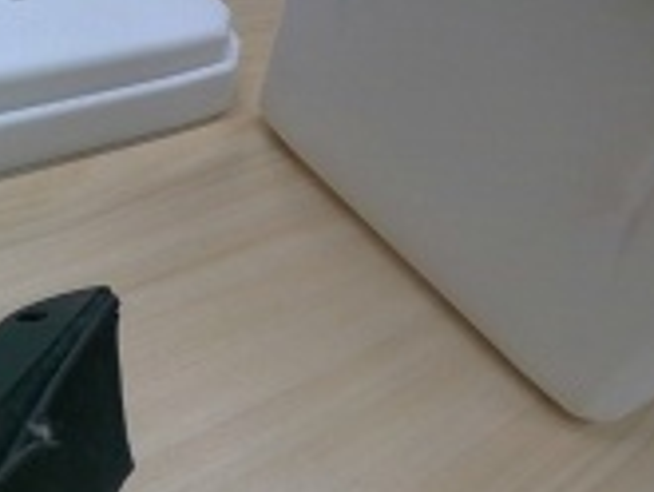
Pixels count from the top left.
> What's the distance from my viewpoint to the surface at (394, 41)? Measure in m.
0.241 metres
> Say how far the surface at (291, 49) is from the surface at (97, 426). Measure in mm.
201 millimetres
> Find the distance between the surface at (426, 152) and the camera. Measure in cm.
24.5 centimetres
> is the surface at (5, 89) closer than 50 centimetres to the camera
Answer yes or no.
Yes
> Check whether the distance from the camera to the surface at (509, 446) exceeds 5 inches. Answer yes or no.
Yes
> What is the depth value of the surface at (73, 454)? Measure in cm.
8.3 centimetres
